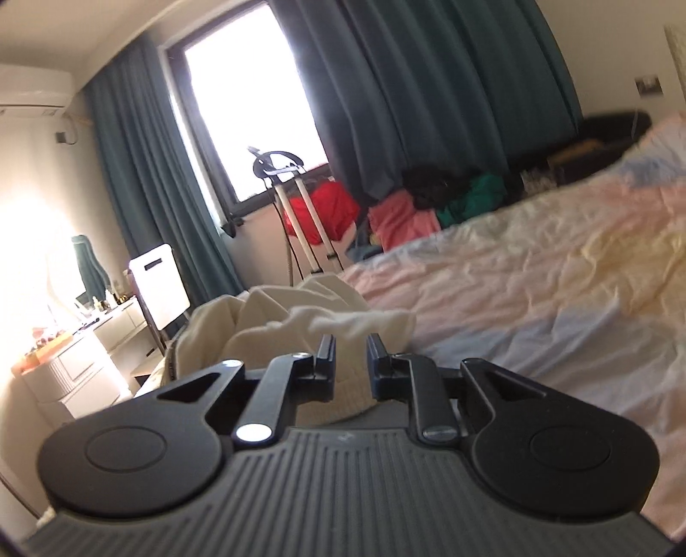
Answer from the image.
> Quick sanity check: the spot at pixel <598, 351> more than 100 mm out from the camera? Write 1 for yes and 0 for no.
1
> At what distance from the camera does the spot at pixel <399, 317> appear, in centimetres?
around 37.3 cm
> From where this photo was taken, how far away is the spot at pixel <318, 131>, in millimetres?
around 1589 mm
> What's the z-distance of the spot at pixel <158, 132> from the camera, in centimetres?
around 165.0 cm
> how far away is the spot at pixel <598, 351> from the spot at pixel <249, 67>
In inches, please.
around 84.9 in
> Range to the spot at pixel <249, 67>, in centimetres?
around 167.1 cm
